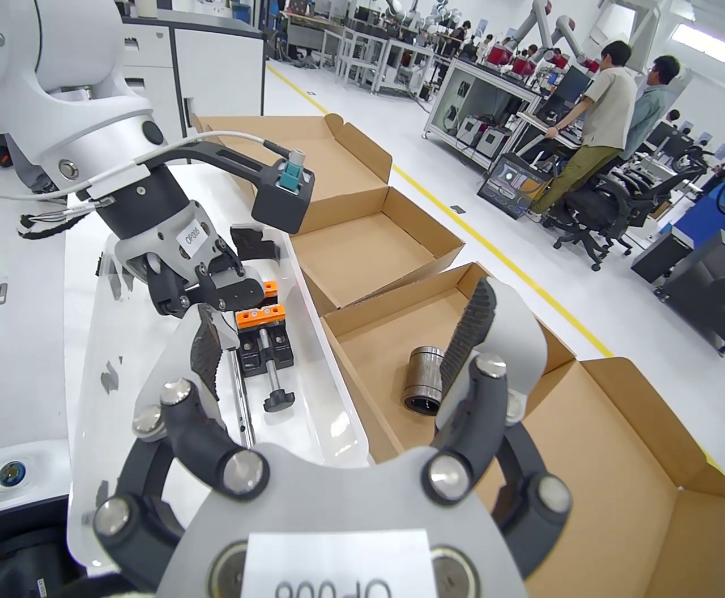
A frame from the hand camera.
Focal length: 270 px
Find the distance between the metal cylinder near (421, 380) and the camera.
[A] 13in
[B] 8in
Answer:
[A] 13in
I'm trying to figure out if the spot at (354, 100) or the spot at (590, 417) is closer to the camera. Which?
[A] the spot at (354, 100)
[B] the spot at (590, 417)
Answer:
[B] the spot at (590, 417)
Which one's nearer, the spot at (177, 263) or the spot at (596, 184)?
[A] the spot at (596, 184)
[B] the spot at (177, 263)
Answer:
[B] the spot at (177, 263)
